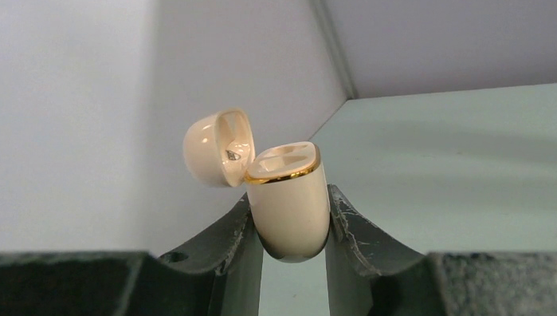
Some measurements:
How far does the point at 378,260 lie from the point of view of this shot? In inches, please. 2.7 inches.
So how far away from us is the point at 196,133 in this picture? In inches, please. 3.7 inches.
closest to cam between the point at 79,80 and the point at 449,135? The point at 79,80.
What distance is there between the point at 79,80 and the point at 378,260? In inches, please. 23.5 inches.
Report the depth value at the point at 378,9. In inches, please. 31.8 inches.
